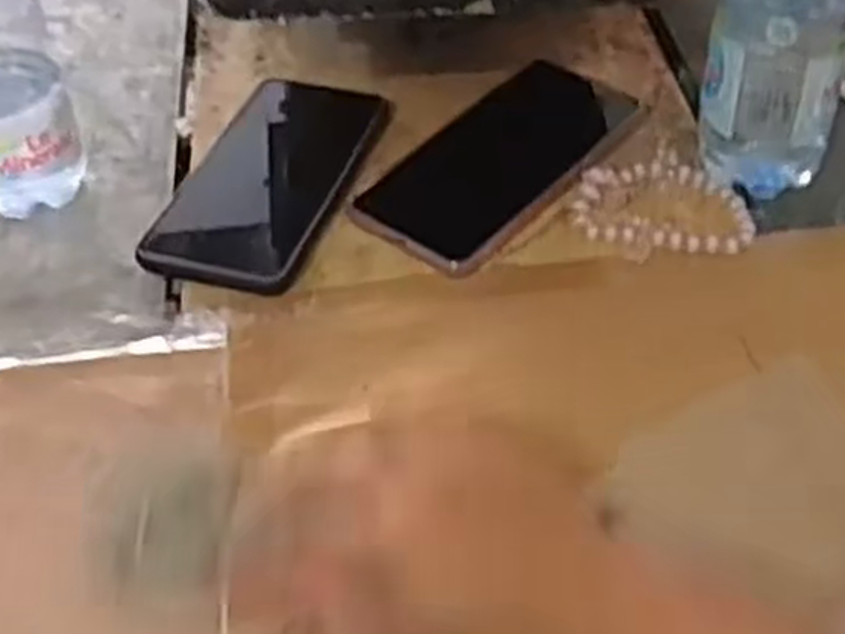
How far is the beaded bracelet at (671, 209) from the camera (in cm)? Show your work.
Opposite edges: (561, 213), (746, 206)
True span ≈ 9.4 cm
Span in the image = sqrt((746 - 561)^2 + (213 - 206)^2) = 185 px
Focal length ≈ 1050 px
Distance = focal length * true span / span in the image = 1050 * 9.4 / 185 = 53.4 cm
